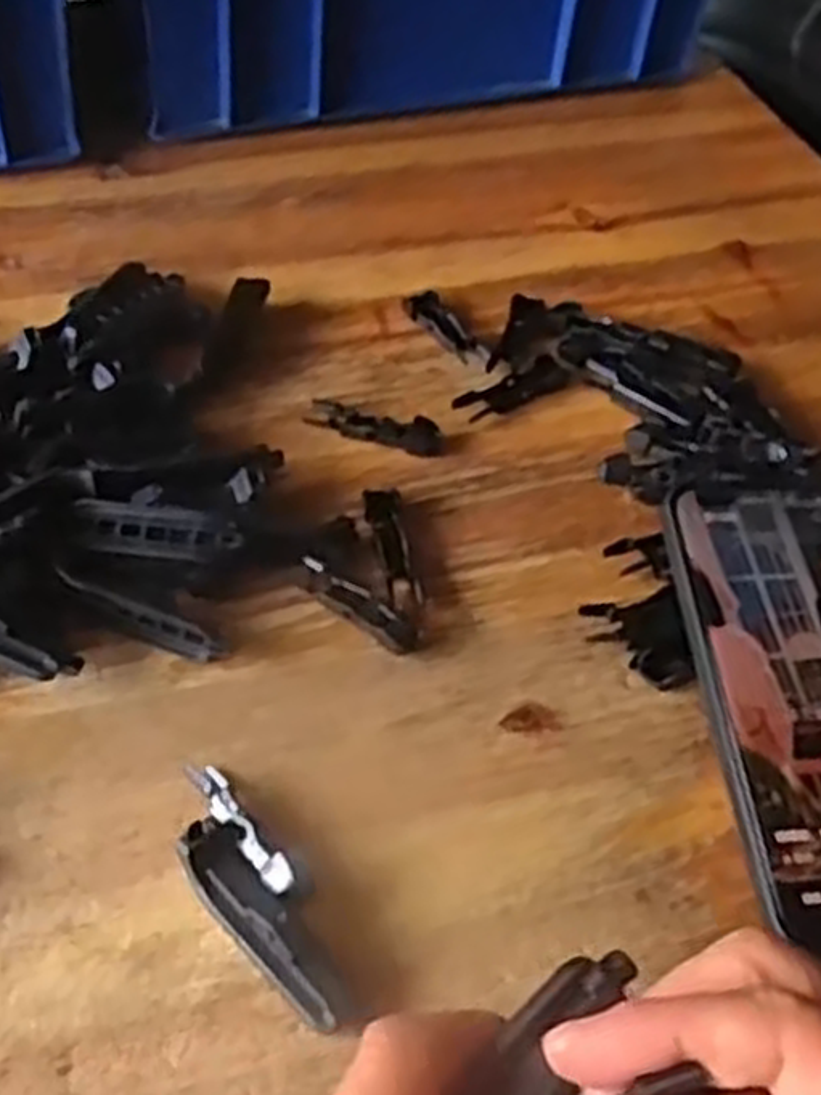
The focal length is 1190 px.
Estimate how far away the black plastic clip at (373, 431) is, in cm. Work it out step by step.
Edge pixels: (309, 407), (443, 443)
Physical size ≈ 5.7 cm
Size in pixels = √((443 - 309)² + (443 - 407)²) = 139 px
Distance from the camera = focal length · physical size / size in pixels = 1190 · 5.7 / 139 = 48.8 cm
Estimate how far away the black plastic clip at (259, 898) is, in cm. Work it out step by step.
Edge pixels: (191, 767), (336, 1030)
Physical size ≈ 8.8 cm
Size in pixels = √((336 - 191)² + (1030 - 767)²) = 300 px
Distance from the camera = focal length · physical size / size in pixels = 1190 · 8.8 / 300 = 34.9 cm
